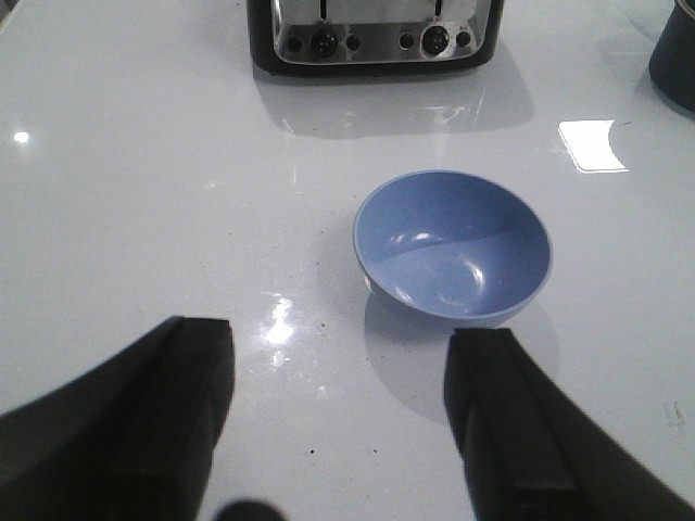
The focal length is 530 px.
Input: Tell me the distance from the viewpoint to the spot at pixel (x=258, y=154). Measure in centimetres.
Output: 50.2 centimetres
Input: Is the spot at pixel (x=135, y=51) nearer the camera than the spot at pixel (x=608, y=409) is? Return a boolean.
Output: false
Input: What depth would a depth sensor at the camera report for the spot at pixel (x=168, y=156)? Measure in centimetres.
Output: 49.8 centimetres
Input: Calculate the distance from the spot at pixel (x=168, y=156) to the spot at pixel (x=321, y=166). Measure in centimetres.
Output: 14.3 centimetres
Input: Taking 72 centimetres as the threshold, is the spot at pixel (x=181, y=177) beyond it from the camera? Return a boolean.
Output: false
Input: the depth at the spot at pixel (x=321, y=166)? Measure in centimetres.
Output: 49.2 centimetres
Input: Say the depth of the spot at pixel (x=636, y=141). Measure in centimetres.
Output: 52.2 centimetres
